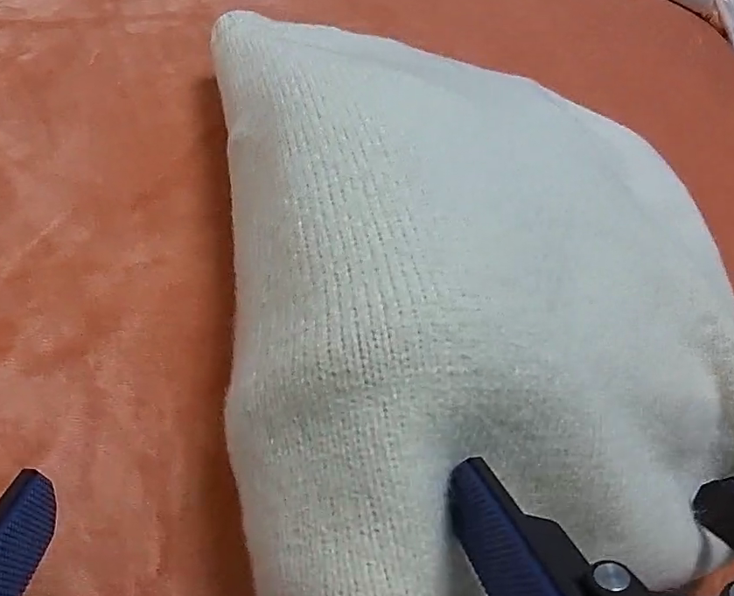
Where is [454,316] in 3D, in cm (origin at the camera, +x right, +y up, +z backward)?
(2.1, -0.4, -12.8)

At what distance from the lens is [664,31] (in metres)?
0.874

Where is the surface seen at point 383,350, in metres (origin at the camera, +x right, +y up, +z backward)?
(0.004, -0.012, -0.121)

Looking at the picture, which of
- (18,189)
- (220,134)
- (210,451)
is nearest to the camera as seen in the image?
(210,451)

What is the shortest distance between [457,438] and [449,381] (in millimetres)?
14

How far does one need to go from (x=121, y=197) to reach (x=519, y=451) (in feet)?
0.616

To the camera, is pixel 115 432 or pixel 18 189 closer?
pixel 115 432

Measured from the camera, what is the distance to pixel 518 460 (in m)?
0.130

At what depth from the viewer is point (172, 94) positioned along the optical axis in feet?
0.870

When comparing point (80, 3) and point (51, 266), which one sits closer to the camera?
point (51, 266)

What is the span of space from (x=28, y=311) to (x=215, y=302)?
73 millimetres

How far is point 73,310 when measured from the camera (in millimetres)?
180

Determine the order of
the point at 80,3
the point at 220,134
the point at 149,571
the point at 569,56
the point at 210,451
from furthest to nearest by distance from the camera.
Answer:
the point at 569,56 → the point at 80,3 → the point at 220,134 → the point at 210,451 → the point at 149,571

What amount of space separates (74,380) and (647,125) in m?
0.542

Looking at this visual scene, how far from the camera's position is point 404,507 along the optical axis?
4.35 inches

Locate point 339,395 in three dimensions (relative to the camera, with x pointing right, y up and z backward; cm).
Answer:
(-0.6, -2.2, -11.9)

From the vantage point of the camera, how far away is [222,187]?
238 mm

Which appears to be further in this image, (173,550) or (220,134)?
(220,134)

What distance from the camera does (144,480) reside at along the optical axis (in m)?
0.161

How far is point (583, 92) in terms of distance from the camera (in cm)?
45.6

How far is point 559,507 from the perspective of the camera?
13.2 cm

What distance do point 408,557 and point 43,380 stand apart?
137 mm

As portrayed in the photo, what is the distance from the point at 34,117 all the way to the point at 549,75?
0.416 metres
